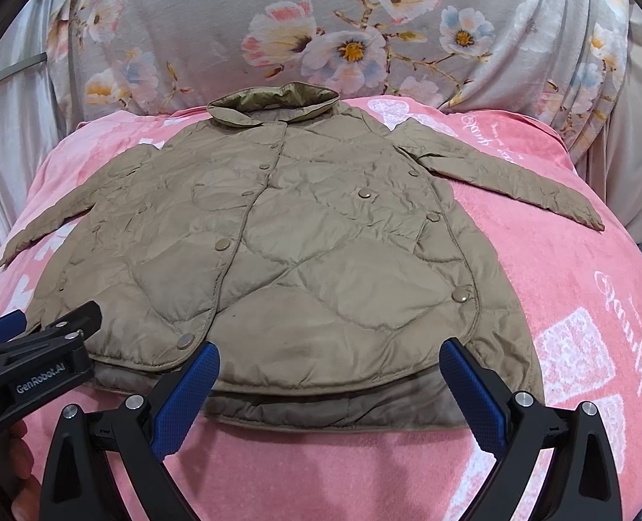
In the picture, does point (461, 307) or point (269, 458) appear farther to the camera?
point (461, 307)

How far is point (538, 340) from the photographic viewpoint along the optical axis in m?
0.166

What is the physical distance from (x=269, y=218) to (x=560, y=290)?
0.304 m

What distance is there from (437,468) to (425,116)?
2.239ft

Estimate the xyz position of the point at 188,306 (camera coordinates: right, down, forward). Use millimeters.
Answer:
(-91, 31, 168)

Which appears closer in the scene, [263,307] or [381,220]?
[263,307]

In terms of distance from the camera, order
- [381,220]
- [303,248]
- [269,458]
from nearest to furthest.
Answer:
1. [269,458]
2. [303,248]
3. [381,220]

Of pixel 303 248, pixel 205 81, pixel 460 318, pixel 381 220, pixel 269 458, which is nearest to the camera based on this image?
pixel 269 458

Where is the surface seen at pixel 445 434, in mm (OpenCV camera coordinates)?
(75, 106, 128)

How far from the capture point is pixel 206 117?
579mm

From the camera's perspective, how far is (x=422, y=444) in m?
0.126

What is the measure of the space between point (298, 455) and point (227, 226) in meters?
0.186

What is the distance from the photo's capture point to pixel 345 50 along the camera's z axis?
0.505m

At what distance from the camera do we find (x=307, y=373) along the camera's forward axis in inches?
5.25

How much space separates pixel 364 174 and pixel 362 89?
1.570 ft

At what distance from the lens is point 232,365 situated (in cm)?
13.7

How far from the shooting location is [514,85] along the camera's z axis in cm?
48.4

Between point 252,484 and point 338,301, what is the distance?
12.7cm

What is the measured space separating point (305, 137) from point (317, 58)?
0.330 meters

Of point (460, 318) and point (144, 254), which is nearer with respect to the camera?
point (460, 318)

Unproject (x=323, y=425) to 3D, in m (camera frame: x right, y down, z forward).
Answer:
(0.001, 0.086, 0.123)

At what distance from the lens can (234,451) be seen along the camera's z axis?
0.124m

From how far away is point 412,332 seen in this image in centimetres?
15.2
